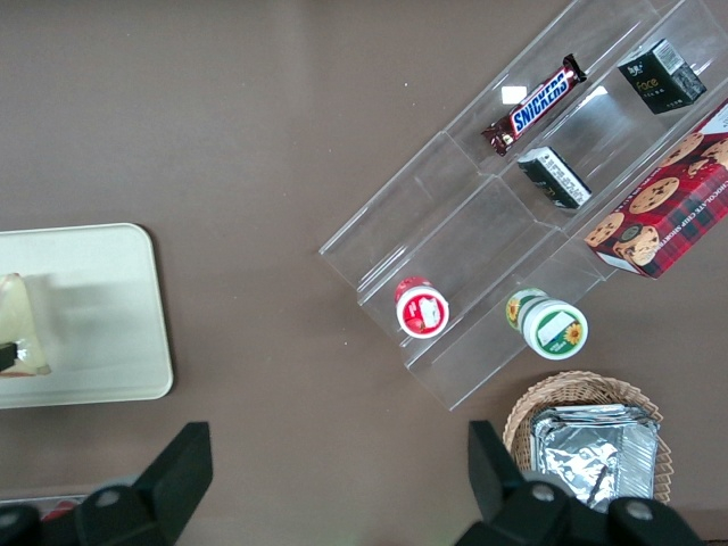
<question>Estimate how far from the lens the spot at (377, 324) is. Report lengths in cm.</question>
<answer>Approximately 63.4 centimetres</answer>
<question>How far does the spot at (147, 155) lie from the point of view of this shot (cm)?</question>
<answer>Approximately 60.0 centimetres</answer>
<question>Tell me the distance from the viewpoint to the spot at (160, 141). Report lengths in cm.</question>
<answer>Approximately 59.7 centimetres</answer>
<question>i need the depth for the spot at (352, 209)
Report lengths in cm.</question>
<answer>Approximately 60.7 centimetres</answer>
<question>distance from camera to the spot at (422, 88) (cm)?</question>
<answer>Approximately 57.9 centimetres</answer>
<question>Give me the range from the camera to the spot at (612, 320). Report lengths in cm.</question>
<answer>Approximately 62.4 centimetres</answer>
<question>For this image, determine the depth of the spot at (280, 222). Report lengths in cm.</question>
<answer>Approximately 61.3 centimetres</answer>
